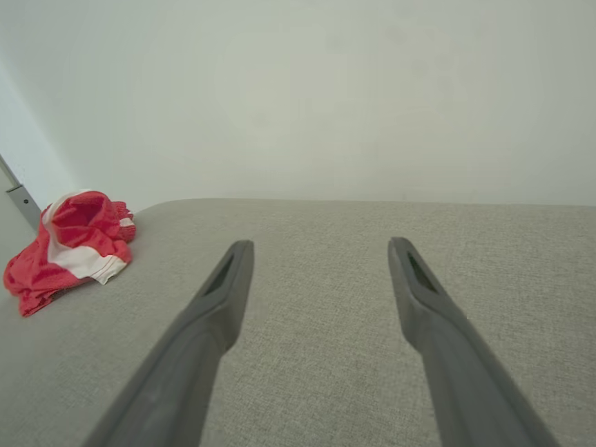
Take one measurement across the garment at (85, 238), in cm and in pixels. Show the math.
Physical size ≈ 17.4 cm
Edges: (3, 274), (132, 219)
Size in the image = √((132 − 3)² + (274 − 219)²) = 140 px
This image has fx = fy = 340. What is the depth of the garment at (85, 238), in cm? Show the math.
Distance = focal length × physical size / size in the image = 340 × 17.4 / 140 = 42.3 cm
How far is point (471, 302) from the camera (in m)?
0.223
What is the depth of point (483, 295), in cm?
22.6
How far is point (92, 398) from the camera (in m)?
0.234
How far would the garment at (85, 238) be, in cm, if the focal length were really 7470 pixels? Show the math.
Distance = focal length × physical size / size in the image = 7470 × 17.4 / 140 = 928.4 cm
